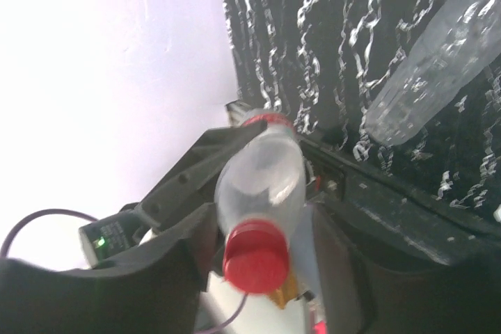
- Across the image, toward the bottle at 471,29, which way does the red cap at 256,264 need to go? Left or right?
- right
- Is the red cap at 256,264 down or up from the bottle as it appears in the image?
- down
- If a person carried the red cap at 256,264 to the bottle, would they be moving it farther from the camera or closer to the camera?
- farther
